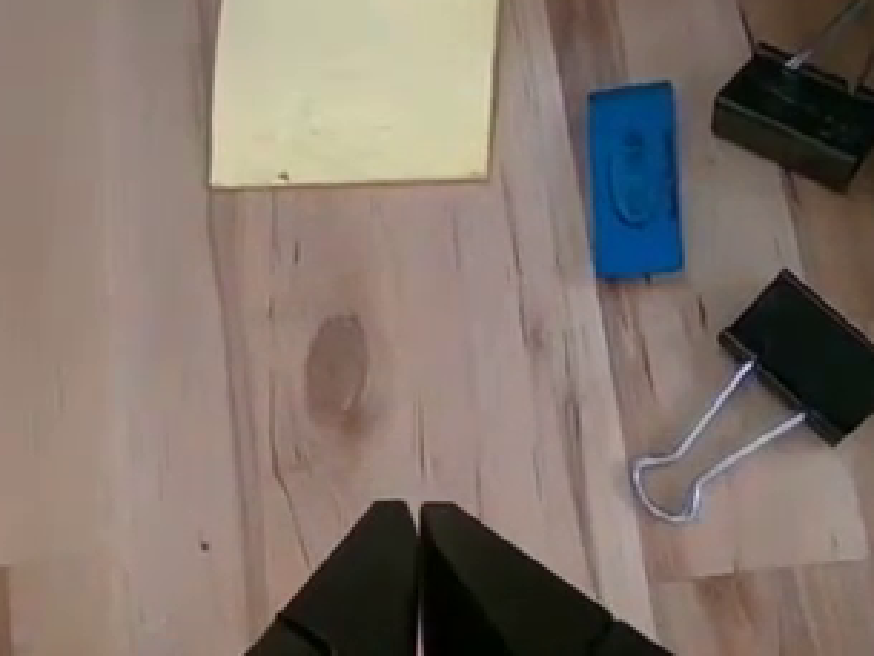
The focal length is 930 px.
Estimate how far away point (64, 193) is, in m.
0.275
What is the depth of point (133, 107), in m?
0.274
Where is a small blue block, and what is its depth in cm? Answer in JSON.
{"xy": [637, 107], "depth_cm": 21.7}
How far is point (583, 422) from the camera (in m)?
0.210
